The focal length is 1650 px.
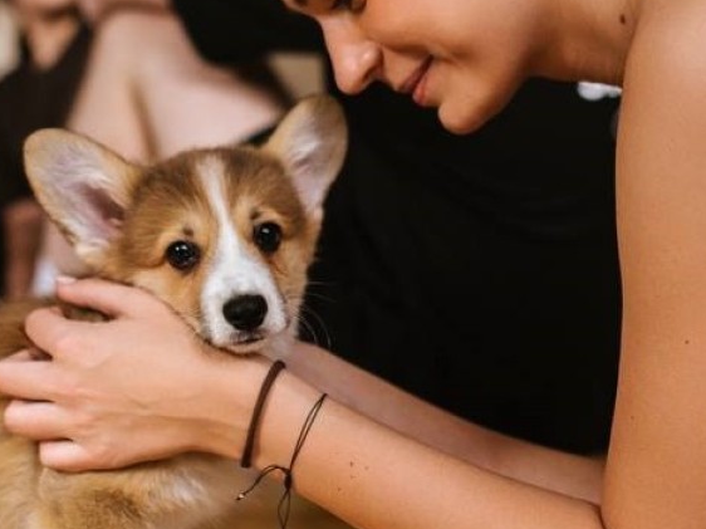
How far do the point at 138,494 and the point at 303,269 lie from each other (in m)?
0.31

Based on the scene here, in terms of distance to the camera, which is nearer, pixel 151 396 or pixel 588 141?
pixel 151 396

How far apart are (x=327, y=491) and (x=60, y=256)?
1.26 meters

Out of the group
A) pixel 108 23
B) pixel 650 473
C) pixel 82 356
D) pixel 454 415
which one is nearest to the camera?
pixel 650 473

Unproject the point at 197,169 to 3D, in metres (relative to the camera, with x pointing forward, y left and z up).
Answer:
(1.67, 0.16, 0.10)

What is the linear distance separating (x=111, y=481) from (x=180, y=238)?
25 cm

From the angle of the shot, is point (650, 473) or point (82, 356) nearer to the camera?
point (650, 473)

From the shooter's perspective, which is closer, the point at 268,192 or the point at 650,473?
the point at 650,473

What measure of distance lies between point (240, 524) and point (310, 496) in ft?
3.06

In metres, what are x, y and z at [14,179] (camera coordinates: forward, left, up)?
(3.23, 0.67, 0.17)

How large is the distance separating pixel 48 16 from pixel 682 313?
8.49 feet

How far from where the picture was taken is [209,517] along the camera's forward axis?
1706 millimetres

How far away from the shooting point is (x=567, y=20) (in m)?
1.49

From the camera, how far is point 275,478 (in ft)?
7.29

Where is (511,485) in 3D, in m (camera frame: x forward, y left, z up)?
(1.45, -0.14, -0.19)

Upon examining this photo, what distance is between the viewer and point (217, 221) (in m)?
1.65

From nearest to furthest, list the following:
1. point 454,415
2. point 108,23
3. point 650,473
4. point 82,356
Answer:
point 650,473 < point 82,356 < point 454,415 < point 108,23

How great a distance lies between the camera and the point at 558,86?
6.72ft

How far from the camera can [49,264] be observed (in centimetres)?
279

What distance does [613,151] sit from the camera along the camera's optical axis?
2.03 m

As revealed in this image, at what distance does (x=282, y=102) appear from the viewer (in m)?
2.43

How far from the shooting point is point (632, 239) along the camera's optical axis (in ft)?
4.22

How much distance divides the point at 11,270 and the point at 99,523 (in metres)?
1.94
